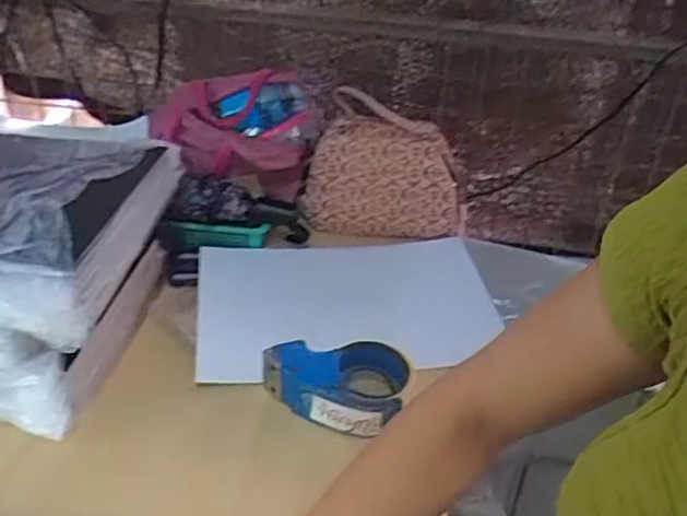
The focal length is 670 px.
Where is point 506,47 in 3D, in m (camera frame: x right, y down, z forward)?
(0.269, -0.347, 1.110)

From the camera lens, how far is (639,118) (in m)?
1.161

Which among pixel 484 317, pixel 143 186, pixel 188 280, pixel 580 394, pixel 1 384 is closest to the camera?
pixel 580 394

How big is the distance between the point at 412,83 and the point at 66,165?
0.593 m

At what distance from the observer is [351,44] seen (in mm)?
1121

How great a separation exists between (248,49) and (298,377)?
57.1 cm

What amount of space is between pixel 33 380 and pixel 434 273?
594 mm

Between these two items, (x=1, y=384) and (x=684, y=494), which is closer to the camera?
(x=684, y=494)

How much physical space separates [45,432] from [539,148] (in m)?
0.920

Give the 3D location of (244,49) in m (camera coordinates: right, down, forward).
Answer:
(-0.157, -0.328, 1.059)

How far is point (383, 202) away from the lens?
3.394 feet

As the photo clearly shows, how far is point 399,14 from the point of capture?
1.110 meters

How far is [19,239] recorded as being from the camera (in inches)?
24.81

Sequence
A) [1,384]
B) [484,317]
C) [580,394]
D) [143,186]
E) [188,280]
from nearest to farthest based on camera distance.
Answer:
[580,394], [1,384], [143,186], [188,280], [484,317]

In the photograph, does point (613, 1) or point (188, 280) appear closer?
point (188, 280)

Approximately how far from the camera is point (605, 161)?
3.912 ft

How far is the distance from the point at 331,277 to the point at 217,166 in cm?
23.9

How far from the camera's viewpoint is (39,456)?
680 millimetres

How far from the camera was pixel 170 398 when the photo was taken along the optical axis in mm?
760

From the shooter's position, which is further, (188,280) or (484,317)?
(484,317)

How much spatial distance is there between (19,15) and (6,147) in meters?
0.403

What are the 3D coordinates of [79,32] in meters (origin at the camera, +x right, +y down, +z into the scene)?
(-0.449, -0.383, 1.143)

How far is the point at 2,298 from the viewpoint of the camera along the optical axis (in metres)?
0.616
